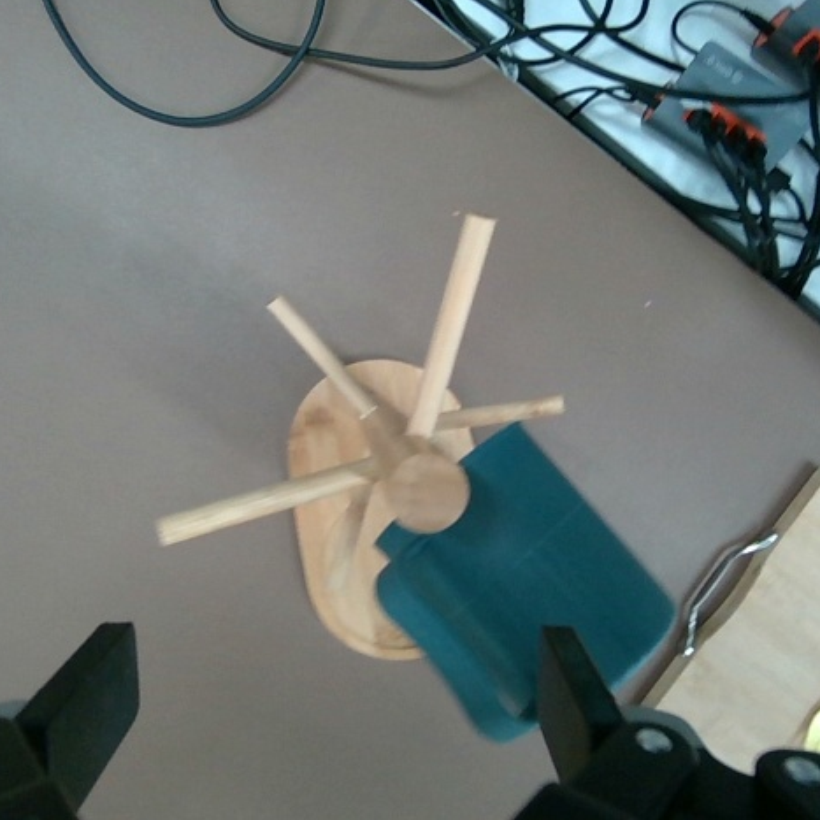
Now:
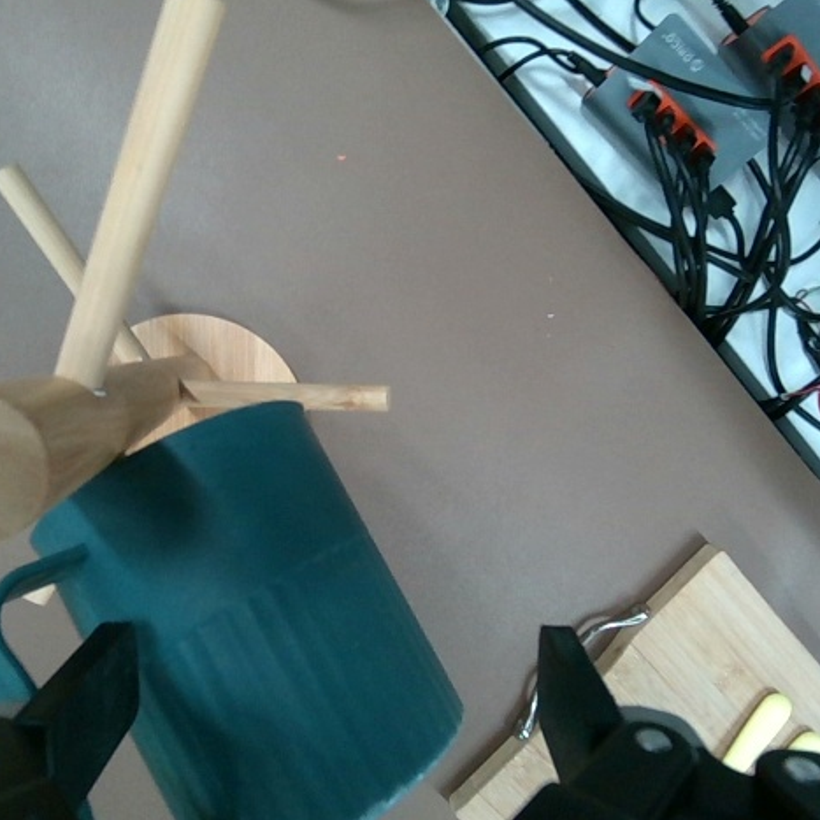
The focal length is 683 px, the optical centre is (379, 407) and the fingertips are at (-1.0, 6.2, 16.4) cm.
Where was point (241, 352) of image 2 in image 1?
[408, 383]
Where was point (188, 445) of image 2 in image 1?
[479, 462]
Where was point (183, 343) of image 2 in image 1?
[364, 384]
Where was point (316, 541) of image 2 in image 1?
[559, 511]
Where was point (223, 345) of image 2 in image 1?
[394, 379]
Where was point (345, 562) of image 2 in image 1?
[576, 523]
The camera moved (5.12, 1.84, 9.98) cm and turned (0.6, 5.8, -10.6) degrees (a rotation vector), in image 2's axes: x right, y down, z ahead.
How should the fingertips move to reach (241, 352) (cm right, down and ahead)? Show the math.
Match in image 1: (408, 383)
Lens distortion: small
With the camera's turn undone = (408, 383) rotated by (-0.6, -5.8, 10.6) degrees = (342, 389)
Disparity in x = 342 - 241 = 101 px
Pixels from centre = 342 - 379 = -37 px
Depth = (focal length · move right - pixels from centre · move ahead) / disparity = (683 · 5.12 - (-37) · 9.98) / 101 = (3496.96 - (-369.26)) / 101 = 3866.22 / 101 = 38.3 cm
Right of the camera = (x - centre x) · depth / focal length = (241 - 379) · 38.3 / 683 = -7.7 cm
Down from the camera = (y - centre y) · depth / focal length = (352 - 407) · 38.3 / 683 = -3.1 cm
From the fingertips = (right, down, depth) - fingertips = (-7.7, -3.1, 38.3) - (-1.0, 6.2, 16.4) = (-6.7, -9.3, 21.9) cm
If I closed now, would that point be between the fingertips? no
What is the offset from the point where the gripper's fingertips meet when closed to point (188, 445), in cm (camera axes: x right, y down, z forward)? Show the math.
Match in image 1: (479, 462)
Lens distortion: small
With the camera's turn undone = (479, 462) rotated by (-0.6, -5.8, 10.6) degrees = (397, 480)
Disparity in x = 397 - 188 = 209 px
Pixels from centre = 397 - 379 = 18 px
Depth = (focal length · move right - pixels from centre · move ahead) / disparity = (683 · 5.12 - 18 · 9.98) / 209 = (3496.96 - 179.64) / 209 = 3317.32 / 209 = 15.9 cm
Right of the camera = (x - centre x) · depth / focal length = (188 - 379) · 15.9 / 683 = -4.4 cm
Down from the camera = (y - centre y) · depth / focal length = (445 - 407) · 15.9 / 683 = 0.9 cm
From the fingertips = (right, down, depth) - fingertips = (-4.4, 0.9, 15.9) - (-1.0, 6.2, 16.4) = (-3.4, -5.3, -0.5) cm
If I closed now, would that point be between the fingertips? no
